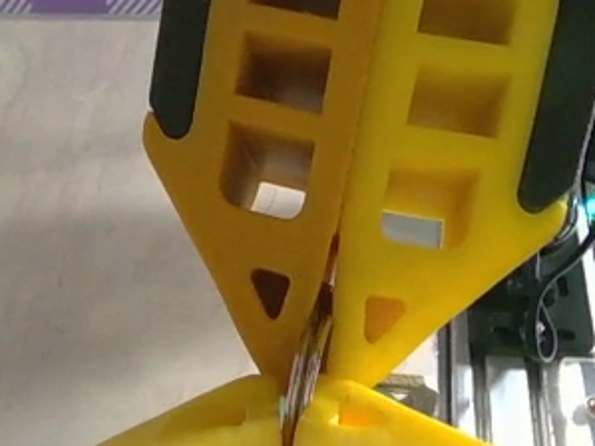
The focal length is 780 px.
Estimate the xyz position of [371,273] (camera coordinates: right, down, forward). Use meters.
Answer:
(0.009, 0.006, 0.093)

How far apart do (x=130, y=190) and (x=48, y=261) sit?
79 millimetres

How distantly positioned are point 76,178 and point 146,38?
18.2 centimetres

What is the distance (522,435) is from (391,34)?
38.8 centimetres

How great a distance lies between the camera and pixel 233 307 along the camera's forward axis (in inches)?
3.74

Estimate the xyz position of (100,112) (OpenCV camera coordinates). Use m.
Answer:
(-0.163, -0.092, 0.636)

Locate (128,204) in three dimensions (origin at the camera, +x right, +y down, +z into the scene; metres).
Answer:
(-0.122, -0.015, 0.565)

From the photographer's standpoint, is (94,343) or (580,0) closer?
(580,0)

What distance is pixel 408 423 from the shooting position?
0.265 ft

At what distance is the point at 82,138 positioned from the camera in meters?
0.62

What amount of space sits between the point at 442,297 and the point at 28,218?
515mm

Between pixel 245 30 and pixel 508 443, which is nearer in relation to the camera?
pixel 245 30

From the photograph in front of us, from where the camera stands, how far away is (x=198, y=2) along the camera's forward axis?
0.290ft

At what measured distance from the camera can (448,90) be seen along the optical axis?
9.0cm

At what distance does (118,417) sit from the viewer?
0.46 metres

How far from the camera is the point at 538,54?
0.09 metres

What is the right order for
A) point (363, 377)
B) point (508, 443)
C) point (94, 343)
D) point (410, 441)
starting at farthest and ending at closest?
point (94, 343) > point (508, 443) > point (363, 377) > point (410, 441)

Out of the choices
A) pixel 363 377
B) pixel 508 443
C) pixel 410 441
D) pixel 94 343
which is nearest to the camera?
pixel 410 441

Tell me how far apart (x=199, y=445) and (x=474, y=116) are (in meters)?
0.05

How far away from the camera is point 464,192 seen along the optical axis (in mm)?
92

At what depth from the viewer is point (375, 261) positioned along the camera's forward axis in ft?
0.30

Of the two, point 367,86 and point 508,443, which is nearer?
point 367,86
